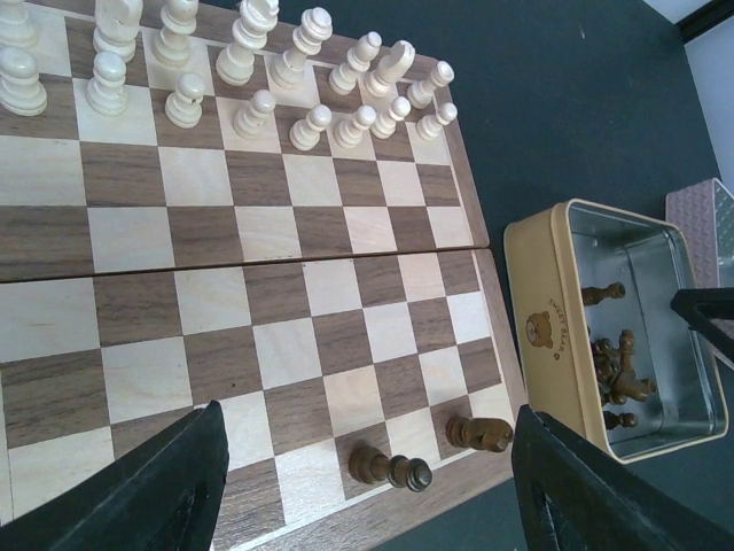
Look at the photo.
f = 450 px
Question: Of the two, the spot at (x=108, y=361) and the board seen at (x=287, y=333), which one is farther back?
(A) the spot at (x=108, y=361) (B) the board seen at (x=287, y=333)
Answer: (B)

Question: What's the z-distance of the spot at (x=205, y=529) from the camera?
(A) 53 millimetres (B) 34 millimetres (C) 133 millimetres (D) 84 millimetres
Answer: (D)

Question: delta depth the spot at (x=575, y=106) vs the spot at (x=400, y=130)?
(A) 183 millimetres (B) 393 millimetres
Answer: (A)

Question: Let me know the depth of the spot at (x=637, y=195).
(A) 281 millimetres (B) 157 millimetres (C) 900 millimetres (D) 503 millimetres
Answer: (D)

